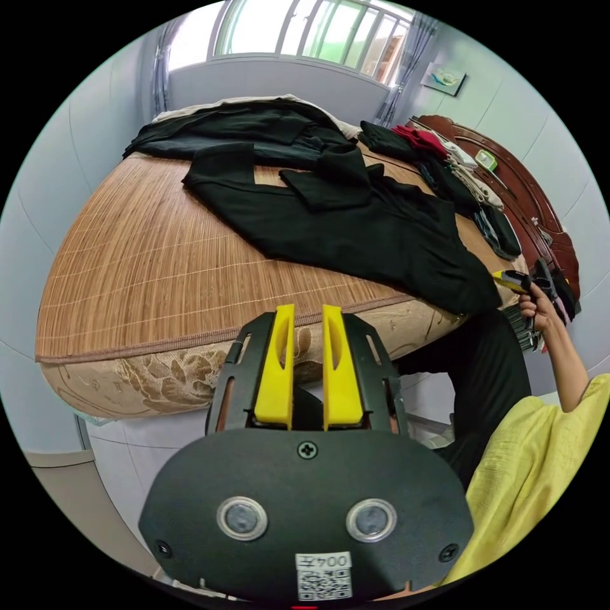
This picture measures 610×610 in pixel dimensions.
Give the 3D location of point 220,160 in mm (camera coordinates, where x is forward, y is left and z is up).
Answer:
(406, 270, 475)

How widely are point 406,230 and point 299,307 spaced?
41.2 centimetres

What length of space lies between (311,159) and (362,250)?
0.407 metres

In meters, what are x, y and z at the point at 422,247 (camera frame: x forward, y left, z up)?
(0.437, -0.337, 0.185)

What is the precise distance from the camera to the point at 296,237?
0.338m

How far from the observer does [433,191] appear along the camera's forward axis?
2.502 feet

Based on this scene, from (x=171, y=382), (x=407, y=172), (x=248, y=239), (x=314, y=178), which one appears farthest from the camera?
(x=407, y=172)

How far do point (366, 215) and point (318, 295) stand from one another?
0.301m

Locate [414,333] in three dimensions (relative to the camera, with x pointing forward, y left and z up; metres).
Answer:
(0.371, -0.251, -0.052)

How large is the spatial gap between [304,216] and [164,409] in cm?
52.8

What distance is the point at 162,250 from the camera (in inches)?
11.09

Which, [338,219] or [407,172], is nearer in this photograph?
[338,219]

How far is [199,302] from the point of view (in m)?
0.261

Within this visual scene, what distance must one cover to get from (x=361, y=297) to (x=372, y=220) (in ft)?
0.835

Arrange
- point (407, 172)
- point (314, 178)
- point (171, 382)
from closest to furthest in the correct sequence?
1. point (171, 382)
2. point (314, 178)
3. point (407, 172)

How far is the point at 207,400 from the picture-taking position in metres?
0.273

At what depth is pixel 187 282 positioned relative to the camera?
27.0cm

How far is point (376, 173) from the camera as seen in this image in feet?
1.518

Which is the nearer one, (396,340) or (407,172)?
(396,340)

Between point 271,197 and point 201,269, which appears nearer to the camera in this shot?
point 201,269

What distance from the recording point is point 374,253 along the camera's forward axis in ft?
1.217

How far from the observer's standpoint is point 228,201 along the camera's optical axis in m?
0.346

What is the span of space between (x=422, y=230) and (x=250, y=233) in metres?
0.508
